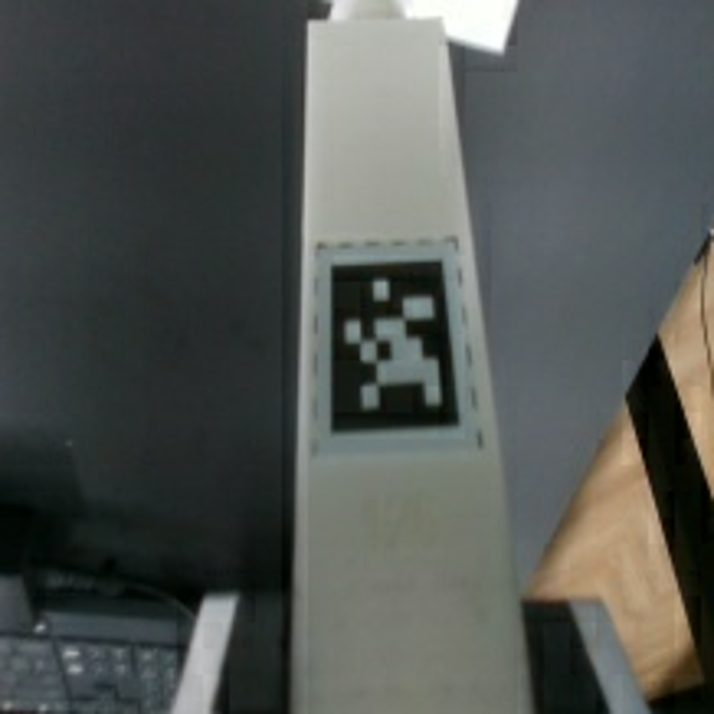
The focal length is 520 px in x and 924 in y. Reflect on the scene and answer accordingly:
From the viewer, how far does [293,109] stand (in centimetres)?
25.2

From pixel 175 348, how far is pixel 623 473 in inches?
70.96

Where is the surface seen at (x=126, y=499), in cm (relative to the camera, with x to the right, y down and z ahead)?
(-16.8, 5.8, 38.2)

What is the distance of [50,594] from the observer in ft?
1.278

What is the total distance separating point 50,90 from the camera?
0.798 ft

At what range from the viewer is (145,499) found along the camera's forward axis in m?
0.383

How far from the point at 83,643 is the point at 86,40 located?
301 mm

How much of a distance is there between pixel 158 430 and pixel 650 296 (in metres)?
0.320

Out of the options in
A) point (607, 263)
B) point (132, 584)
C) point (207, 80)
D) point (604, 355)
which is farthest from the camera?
point (132, 584)

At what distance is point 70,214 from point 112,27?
71mm

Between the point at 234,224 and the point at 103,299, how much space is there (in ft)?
0.275

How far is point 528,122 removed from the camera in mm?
261

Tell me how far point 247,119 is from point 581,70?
0.163 meters

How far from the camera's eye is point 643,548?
199.7cm

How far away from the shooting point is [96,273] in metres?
0.291

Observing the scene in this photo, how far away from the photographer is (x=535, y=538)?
1.412 ft

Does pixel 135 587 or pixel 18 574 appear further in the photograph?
pixel 135 587

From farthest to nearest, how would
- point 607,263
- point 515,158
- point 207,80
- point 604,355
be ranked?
1. point 604,355
2. point 607,263
3. point 515,158
4. point 207,80

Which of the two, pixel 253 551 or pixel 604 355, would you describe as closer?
pixel 604 355

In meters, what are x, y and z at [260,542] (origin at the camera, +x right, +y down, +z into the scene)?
(-0.077, 0.083, 0.414)

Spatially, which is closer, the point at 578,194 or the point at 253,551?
the point at 578,194

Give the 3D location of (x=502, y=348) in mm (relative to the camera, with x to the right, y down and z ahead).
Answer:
(94, -3, 331)

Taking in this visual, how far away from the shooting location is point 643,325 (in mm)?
330
